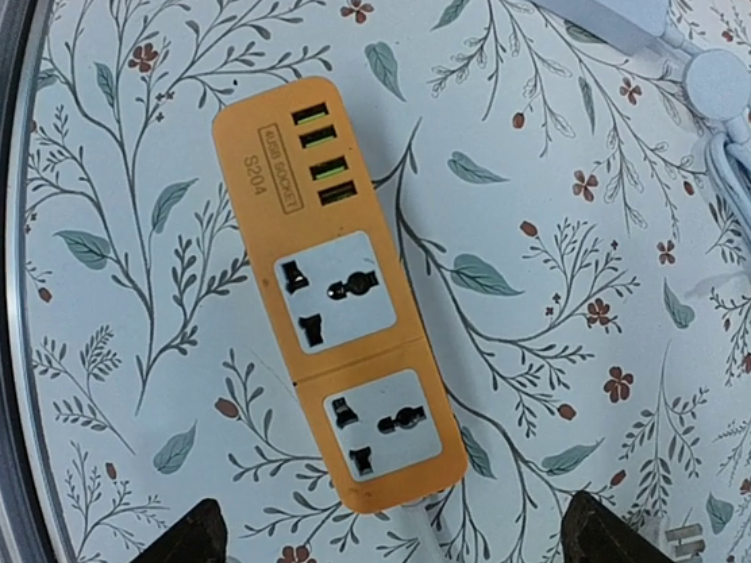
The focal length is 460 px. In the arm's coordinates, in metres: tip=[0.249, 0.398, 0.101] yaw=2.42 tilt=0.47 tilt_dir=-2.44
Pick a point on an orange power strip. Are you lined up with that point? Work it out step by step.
Orange power strip: at (337, 293)
Where the gripper would land: (379, 444)
Error right in the image ≈ -0.013 m
Error up in the image ≈ 0.053 m
Image right, in the arm's axes = (cos(yaw), sin(yaw)) = (cos(2.42), sin(2.42)) = (-0.751, 0.661)
Image up, in the arm's axes = (-sin(yaw), cos(yaw)) = (-0.661, -0.751)
Move = error right · image right + error up · image up = -0.013 · (-0.751, 0.661) + 0.053 · (-0.661, -0.751) = (-0.025, -0.048) m
New position = tip + move = (0.249, 0.398) + (-0.025, -0.048) = (0.224, 0.350) m
Length of the move = √((-0.025)² + (-0.048)²) = 0.054 m
Lined up (within 0.02 m)? 0.054 ≥ 0.02, so no
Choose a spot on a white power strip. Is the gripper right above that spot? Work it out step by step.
White power strip: at (619, 3)
Where the gripper would land: (379, 444)
Error right in the image ≈ 0.116 m
Error up in the image ≈ 0.185 m
Image right, in the arm's axes = (cos(yaw), sin(yaw)) = (cos(2.42), sin(2.42)) = (-0.751, 0.661)
Image up, in the arm's axes = (-sin(yaw), cos(yaw)) = (-0.661, -0.751)
Move = error right · image right + error up · image up = 0.116 · (-0.751, 0.661) + 0.185 · (-0.661, -0.751) = (-0.209, -0.062) m
New position = tip + move = (0.249, 0.398) + (-0.209, -0.062) = (0.040, 0.336) m
Length of the move = √((-0.209)² + (-0.062)²) = 0.218 m
Lined up (within 0.02 m)? 0.218 ≥ 0.02, so no
